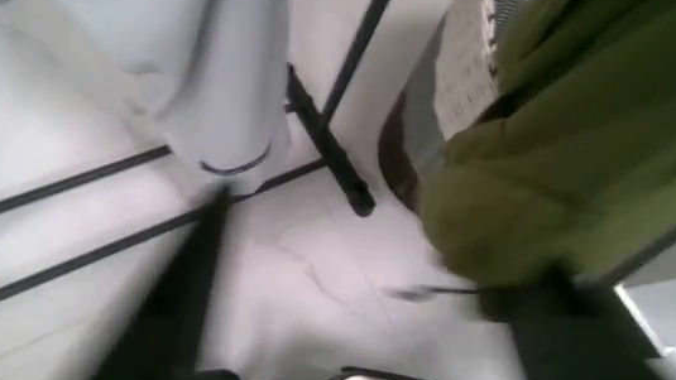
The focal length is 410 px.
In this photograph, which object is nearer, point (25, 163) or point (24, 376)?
point (24, 376)

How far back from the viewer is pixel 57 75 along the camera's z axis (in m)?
0.749

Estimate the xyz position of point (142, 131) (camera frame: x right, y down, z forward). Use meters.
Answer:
(-0.372, -0.110, 0.755)

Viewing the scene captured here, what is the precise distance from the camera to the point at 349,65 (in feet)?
2.176

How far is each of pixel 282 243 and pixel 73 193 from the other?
376mm

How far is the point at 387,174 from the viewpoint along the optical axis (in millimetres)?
856

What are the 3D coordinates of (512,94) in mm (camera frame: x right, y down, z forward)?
(168, -93, 410)

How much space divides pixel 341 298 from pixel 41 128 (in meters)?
0.630

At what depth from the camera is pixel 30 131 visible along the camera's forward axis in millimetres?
695

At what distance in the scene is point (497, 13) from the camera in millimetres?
799

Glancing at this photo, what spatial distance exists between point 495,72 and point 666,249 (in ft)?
2.253

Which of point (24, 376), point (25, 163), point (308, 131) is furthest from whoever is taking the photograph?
point (308, 131)

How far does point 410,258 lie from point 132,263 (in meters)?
0.520

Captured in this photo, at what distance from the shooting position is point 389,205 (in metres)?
0.864

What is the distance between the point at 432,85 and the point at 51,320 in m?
0.691

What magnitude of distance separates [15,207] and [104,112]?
0.226 meters

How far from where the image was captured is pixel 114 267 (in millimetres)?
661

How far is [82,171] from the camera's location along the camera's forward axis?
698 mm

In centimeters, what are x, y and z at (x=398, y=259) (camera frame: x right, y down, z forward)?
(11.9, 13.9, 82.3)

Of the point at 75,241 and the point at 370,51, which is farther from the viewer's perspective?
the point at 370,51

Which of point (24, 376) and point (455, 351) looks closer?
point (24, 376)

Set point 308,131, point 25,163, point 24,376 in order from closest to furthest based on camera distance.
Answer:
point 24,376
point 25,163
point 308,131

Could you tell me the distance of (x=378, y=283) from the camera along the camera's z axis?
0.791m
